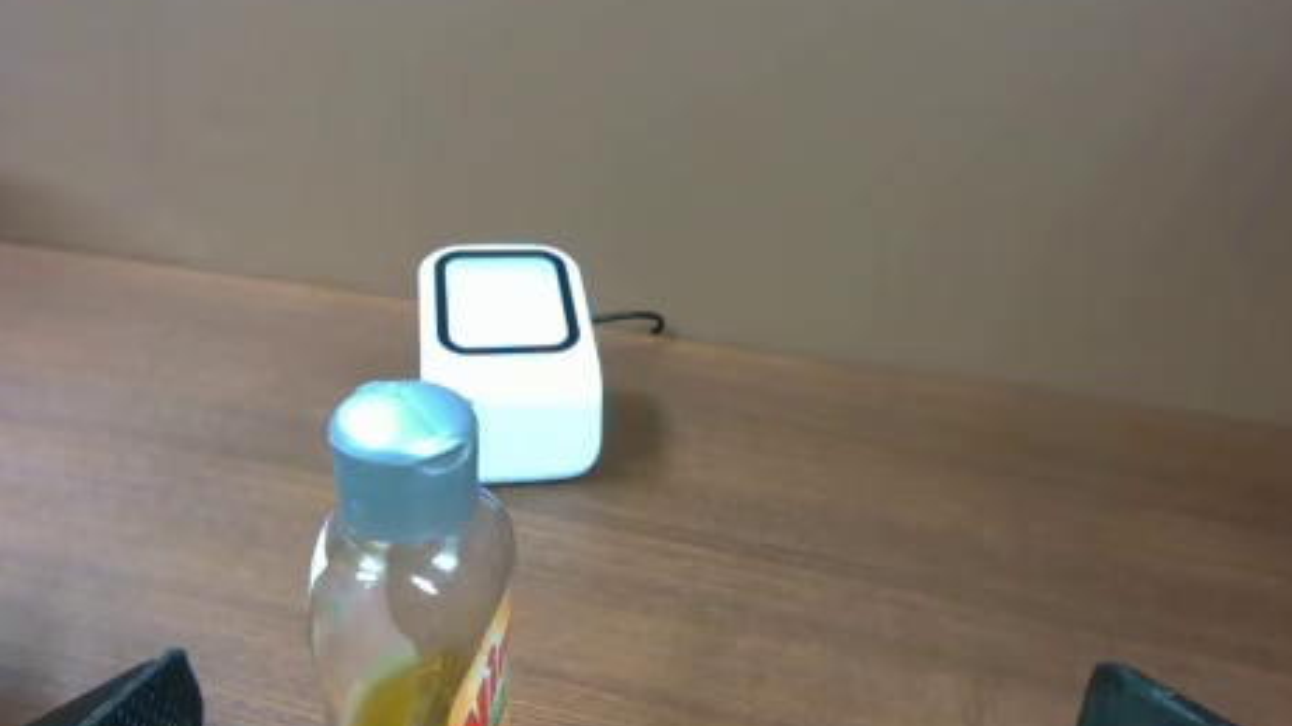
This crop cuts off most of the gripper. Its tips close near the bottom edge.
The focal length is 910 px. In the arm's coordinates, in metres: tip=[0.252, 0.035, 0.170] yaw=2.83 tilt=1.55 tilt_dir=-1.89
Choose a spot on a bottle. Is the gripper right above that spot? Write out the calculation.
Bottle: pixel (416, 688)
Spot straight below the gripper: below the picture
Error right in the picture ~ -0.043 m
Error up in the picture ~ 0.079 m
Picture right, in the arm's axes = (cos(yaw), sin(yaw)) = (cos(2.83), sin(2.83)) = (-0.952, 0.307)
Picture up, in the arm's axes = (-sin(yaw), cos(yaw)) = (-0.307, -0.952)
Move = error right * picture right + error up * picture up = -0.043 * (-0.952, 0.307) + 0.079 * (-0.307, -0.952) = (0.017, -0.088) m
New position = tip + move = (0.252, 0.035) + (0.017, -0.088) = (0.269, -0.053) m
Distance to move = sqrt(0.017**2 + (-0.088)**2) = 0.090 m
Lined up (within 0.02 m)? 0.090 >= 0.02, so no
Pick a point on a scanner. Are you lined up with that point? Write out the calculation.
Scanner: pixel (508, 363)
Spot straight below the gripper: below the picture
Error right in the picture ~ -0.058 m
Error up in the picture ~ 0.339 m
Picture right, in the arm's axes = (cos(yaw), sin(yaw)) = (cos(2.83), sin(2.83)) = (-0.952, 0.307)
Picture up, in the arm's axes = (-sin(yaw), cos(yaw)) = (-0.307, -0.952)
Move = error right * picture right + error up * picture up = -0.058 * (-0.952, 0.307) + 0.339 * (-0.307, -0.952) = (-0.049, -0.341) m
New position = tip + move = (0.252, 0.035) + (-0.049, -0.341) = (0.203, -0.306) m
Distance to move = sqrt((-0.049)**2 + (-0.341)**2) = 0.345 m
Lined up (within 0.02 m)? 0.345 >= 0.02, so no
